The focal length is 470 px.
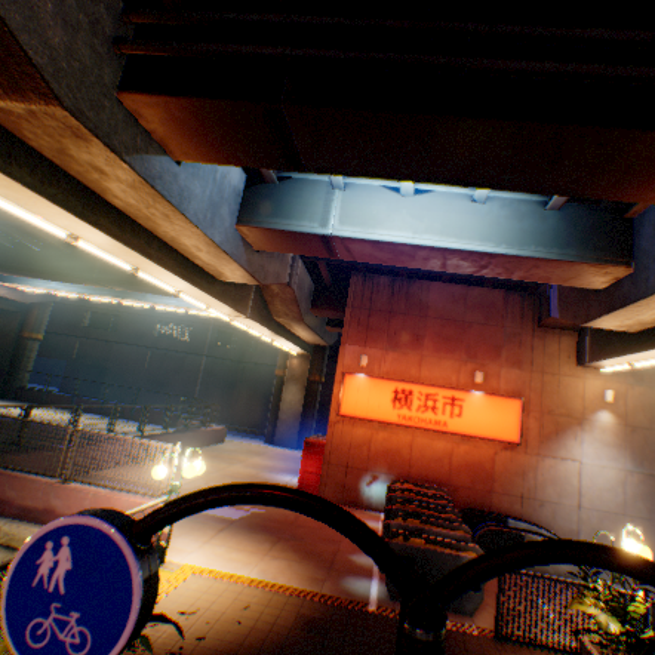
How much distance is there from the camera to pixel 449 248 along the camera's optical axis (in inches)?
446

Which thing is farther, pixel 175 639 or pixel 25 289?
pixel 25 289

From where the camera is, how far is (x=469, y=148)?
22.3 feet

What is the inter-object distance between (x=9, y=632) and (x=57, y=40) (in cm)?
629

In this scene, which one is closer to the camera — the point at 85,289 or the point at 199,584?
the point at 199,584

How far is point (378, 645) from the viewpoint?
27.0ft

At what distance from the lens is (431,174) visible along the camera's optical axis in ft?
25.5

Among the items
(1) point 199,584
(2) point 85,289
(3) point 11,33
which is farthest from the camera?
(2) point 85,289

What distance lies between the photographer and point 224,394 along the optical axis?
155ft

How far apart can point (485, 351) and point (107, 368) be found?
146ft

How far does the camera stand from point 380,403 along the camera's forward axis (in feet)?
60.1

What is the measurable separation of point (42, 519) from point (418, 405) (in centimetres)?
1200

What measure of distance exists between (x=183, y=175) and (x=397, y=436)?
12.8m

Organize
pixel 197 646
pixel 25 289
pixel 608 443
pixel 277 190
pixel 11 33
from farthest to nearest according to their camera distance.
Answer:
pixel 25 289
pixel 608 443
pixel 277 190
pixel 197 646
pixel 11 33

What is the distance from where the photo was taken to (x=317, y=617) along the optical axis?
8909mm

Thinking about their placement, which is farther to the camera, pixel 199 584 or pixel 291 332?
pixel 291 332

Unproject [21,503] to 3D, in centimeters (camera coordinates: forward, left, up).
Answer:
(1148, 691, -390)

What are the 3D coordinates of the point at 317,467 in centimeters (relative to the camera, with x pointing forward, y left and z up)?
(1866, 33, -521)

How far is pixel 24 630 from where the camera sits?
6.35ft

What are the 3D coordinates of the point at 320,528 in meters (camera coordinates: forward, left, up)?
(14.51, 0.17, -5.77)

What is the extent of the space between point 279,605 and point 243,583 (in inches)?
41.8

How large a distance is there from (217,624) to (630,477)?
15.2m

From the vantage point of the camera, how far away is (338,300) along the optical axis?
2297 centimetres
